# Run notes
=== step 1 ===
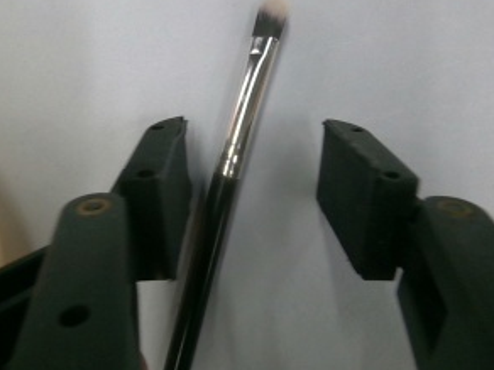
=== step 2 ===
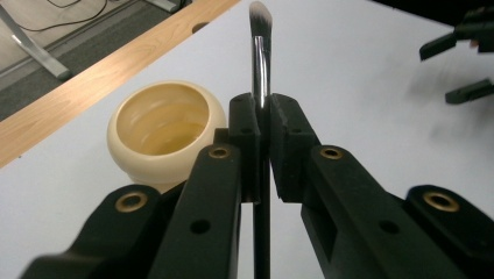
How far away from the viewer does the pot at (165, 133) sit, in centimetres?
28.0 cm.

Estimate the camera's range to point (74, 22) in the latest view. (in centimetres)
158.1 cm.

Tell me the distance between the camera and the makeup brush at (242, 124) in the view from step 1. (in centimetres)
10.8 cm.

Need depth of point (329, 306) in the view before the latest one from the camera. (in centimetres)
11.0 cm.

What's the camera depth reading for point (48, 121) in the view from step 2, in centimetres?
35.9 cm.

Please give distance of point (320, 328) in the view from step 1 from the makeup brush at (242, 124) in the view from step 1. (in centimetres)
6.5 cm.

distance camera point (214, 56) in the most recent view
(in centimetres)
40.6 cm.

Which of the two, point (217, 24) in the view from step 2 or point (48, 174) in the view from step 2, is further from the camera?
Point (217, 24) in the view from step 2.

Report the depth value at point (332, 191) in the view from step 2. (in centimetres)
6.4 cm.

